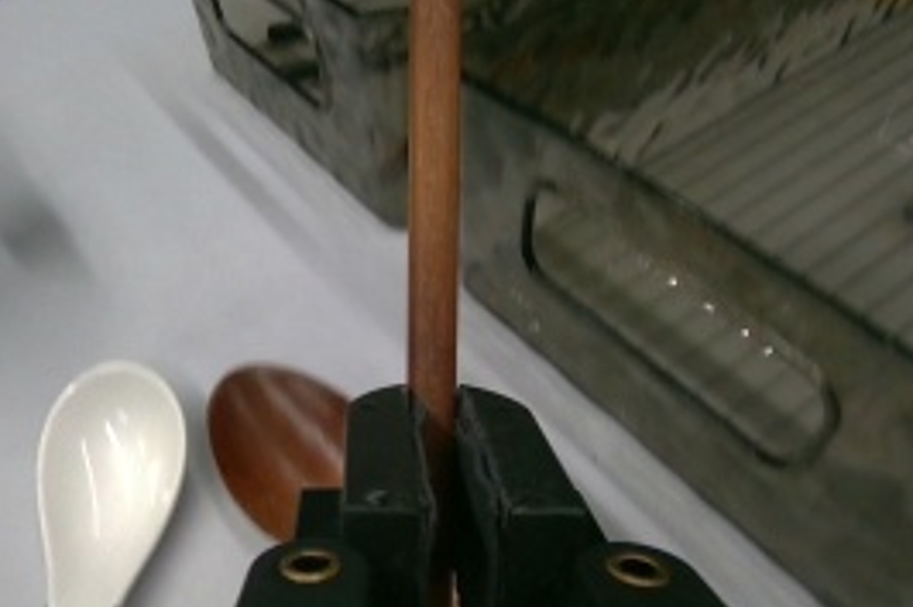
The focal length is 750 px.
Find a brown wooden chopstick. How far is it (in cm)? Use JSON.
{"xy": [430, 238], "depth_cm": 9.4}
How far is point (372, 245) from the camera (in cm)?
25.8
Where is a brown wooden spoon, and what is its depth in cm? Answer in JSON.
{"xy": [272, 433], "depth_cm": 19.5}
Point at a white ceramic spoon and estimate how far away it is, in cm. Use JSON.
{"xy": [104, 478], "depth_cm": 19.6}
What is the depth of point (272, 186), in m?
0.285
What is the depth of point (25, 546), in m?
0.205
